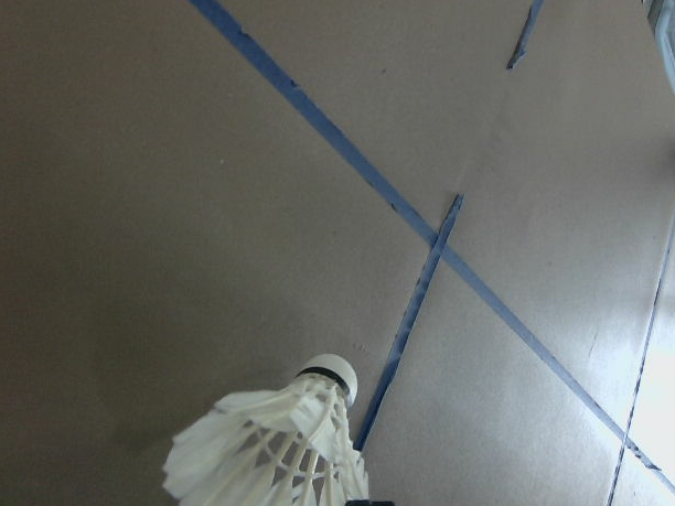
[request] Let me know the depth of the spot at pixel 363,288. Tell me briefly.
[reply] About 11 inches.
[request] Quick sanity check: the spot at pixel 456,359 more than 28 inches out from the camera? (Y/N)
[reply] N
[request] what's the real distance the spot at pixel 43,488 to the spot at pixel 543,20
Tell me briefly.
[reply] They're about 17 inches apart.
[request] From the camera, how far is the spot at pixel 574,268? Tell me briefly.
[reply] Somewhere near 18 inches.
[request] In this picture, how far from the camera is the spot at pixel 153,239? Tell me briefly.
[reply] Its depth is about 8 inches.
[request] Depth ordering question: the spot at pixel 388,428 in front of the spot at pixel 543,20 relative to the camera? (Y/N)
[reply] Y
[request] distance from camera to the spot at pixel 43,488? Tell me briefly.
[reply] Maybe 7 inches.
